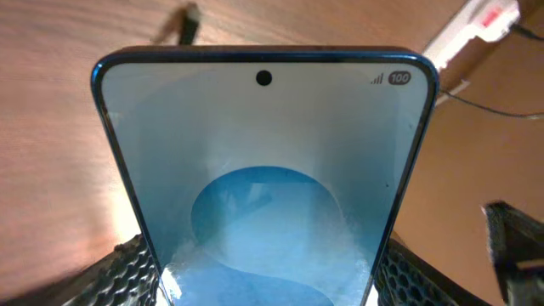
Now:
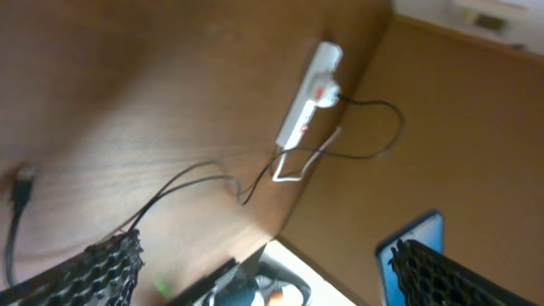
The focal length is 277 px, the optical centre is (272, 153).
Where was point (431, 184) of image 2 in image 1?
out of view
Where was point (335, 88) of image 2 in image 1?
[516, 14]
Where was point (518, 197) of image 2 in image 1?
out of view
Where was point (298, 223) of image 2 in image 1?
hidden
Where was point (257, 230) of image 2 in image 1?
hidden
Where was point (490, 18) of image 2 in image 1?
out of view
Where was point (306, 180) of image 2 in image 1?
hidden
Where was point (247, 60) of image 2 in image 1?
out of view
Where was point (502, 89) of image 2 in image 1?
out of view
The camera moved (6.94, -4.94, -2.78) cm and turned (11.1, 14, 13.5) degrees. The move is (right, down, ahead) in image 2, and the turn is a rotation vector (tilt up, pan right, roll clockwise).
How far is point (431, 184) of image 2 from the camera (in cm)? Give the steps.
Same point in image 1: out of view, so can't triangulate
Depth by eye ≈ 76.1 cm
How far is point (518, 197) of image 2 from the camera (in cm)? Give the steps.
Same point in image 1: out of view, so can't triangulate
Depth by eye ≈ 67.3 cm
